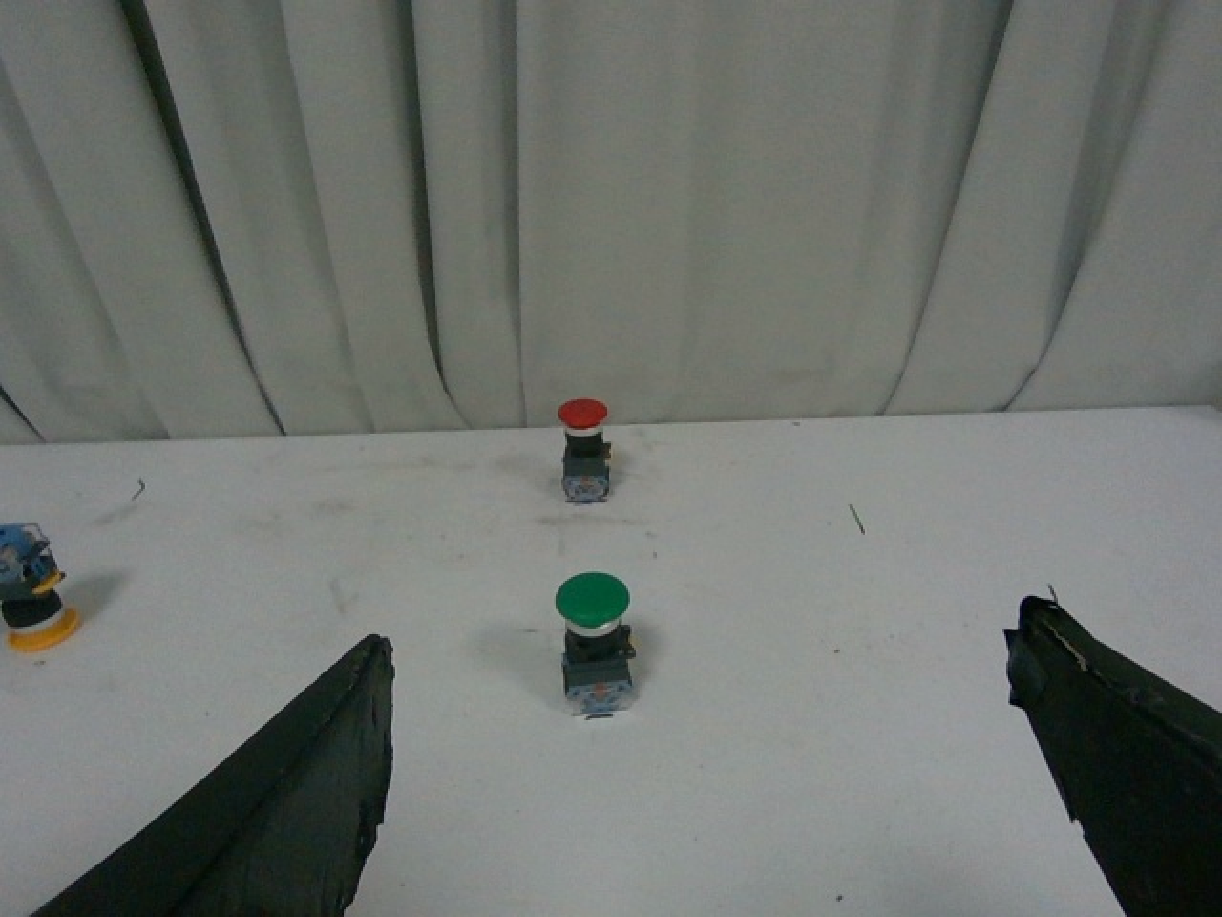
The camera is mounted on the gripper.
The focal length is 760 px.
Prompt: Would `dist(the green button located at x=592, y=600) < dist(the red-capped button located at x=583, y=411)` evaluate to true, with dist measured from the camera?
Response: yes

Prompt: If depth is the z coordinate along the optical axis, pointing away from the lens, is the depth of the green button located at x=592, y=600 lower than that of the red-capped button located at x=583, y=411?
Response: yes

